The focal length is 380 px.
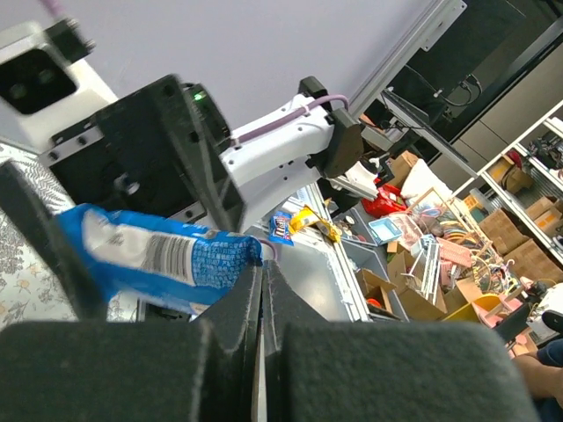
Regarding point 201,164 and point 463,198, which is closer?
point 201,164

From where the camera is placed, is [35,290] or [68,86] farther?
[35,290]

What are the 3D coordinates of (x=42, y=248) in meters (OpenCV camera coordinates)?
(-0.135, 0.021, 0.208)

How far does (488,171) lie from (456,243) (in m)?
1.29

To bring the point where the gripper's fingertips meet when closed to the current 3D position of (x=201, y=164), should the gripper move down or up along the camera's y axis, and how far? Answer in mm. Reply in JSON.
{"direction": "up", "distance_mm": 48}

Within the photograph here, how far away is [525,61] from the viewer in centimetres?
419.2

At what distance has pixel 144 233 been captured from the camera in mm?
174

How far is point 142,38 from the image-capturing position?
2.133ft

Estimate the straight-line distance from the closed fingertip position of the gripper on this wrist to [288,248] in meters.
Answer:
0.80

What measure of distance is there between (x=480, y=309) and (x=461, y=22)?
2.37 m

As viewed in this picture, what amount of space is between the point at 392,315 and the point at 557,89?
330.3 cm

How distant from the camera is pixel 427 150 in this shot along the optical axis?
4.19 m

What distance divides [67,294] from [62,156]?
0.09 meters

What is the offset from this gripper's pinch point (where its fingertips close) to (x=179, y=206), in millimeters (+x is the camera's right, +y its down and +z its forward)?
(-68, -24, 127)

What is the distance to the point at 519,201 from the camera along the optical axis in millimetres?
3915

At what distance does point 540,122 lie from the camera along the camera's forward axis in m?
3.91

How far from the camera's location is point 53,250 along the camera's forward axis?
0.671 feet

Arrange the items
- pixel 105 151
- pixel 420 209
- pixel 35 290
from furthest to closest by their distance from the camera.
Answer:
pixel 420 209
pixel 35 290
pixel 105 151

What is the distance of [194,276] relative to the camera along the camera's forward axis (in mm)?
154

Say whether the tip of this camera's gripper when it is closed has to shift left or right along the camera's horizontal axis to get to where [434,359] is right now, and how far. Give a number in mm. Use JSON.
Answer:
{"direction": "right", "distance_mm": 20}

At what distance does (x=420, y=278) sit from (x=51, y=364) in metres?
3.25

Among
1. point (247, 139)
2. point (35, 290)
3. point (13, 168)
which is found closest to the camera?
point (13, 168)

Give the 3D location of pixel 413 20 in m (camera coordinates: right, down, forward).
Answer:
(0.257, -0.370, 0.743)

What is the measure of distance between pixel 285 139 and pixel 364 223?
9.873 ft

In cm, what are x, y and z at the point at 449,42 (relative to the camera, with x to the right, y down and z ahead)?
(37.9, -38.0, 86.4)

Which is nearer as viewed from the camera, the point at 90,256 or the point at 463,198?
the point at 90,256

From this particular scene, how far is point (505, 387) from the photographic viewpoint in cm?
3.1
